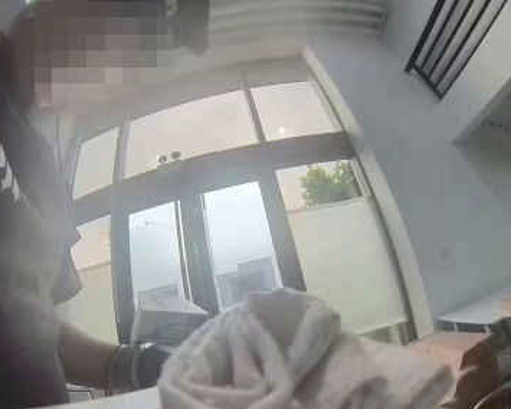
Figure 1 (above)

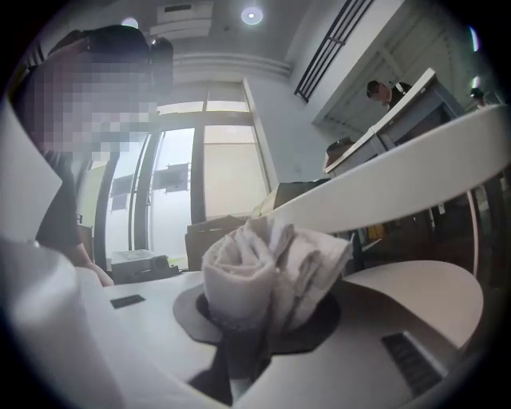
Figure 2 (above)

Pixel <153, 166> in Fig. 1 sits 247 cm from the camera.
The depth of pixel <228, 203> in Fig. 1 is 221 cm.
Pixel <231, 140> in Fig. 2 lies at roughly 193 cm from the camera.
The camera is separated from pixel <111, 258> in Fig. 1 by 198 cm.
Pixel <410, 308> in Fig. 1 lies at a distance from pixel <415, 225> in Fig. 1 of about 75 cm.
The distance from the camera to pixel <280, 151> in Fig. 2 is 166 cm.
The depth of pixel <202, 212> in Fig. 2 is 144 cm.
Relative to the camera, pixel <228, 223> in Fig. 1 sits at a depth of 210 cm.
